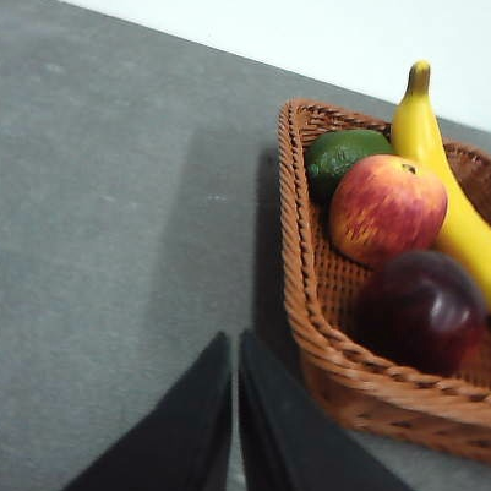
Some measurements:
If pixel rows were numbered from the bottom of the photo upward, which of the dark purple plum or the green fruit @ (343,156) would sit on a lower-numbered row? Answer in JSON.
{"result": "the dark purple plum"}
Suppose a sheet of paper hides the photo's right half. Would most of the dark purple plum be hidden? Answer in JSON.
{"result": "yes"}
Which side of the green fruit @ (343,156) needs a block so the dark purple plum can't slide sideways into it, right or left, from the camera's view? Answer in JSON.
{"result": "right"}
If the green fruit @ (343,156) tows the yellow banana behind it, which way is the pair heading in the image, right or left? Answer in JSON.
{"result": "left"}
